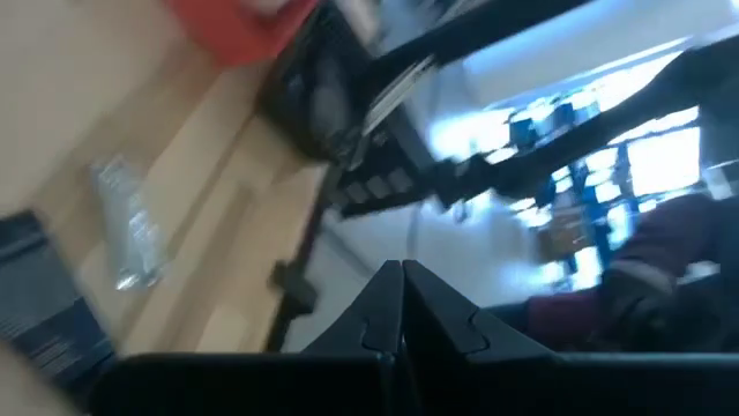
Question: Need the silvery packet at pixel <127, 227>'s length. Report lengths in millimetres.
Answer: It's about 81 millimetres long.

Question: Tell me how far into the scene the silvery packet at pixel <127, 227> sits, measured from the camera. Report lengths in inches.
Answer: Approximately 9 inches.

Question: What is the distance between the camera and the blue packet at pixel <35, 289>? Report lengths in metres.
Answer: 0.18 metres.

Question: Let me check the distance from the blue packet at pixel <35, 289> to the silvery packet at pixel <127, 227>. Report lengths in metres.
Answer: Close to 0.06 metres.

